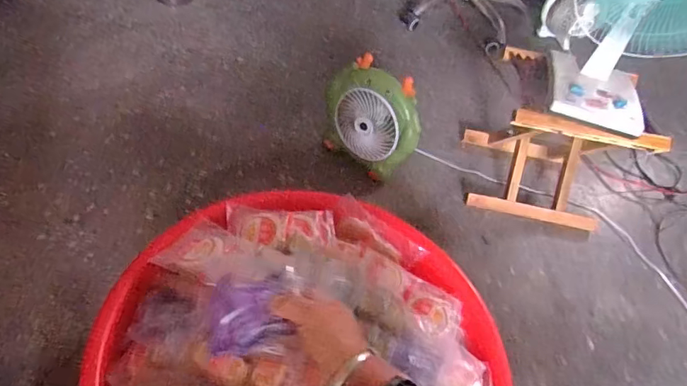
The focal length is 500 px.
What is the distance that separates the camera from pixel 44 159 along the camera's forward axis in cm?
109.9

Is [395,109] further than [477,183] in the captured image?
No

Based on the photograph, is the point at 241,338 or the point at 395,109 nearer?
the point at 241,338

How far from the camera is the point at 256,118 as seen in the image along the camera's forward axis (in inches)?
51.95

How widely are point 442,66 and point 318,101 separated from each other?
0.527 m

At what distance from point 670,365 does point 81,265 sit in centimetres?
118.3

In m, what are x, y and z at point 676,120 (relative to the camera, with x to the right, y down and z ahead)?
(1.116, -0.243, 1.726)

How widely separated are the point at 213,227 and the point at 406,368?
379mm

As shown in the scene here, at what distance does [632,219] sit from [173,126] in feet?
3.887

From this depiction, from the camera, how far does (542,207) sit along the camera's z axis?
4.032 feet

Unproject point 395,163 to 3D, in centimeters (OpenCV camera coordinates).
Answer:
(12.2, -7.0, 119.6)

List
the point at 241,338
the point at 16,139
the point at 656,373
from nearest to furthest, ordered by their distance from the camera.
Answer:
1. the point at 241,338
2. the point at 656,373
3. the point at 16,139

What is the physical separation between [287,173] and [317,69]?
41.9 centimetres

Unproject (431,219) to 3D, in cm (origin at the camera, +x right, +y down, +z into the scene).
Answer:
(20.1, 6.2, 116.2)

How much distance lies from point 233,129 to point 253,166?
128 millimetres

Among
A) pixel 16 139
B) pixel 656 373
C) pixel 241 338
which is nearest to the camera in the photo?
pixel 241 338

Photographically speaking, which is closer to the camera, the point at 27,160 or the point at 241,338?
the point at 241,338

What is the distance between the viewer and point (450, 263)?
2.889 feet

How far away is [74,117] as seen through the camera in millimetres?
1191

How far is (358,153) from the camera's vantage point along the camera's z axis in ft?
4.020

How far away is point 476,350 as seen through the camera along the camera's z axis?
819mm

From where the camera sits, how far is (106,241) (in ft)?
3.319

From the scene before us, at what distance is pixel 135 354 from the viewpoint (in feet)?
2.250
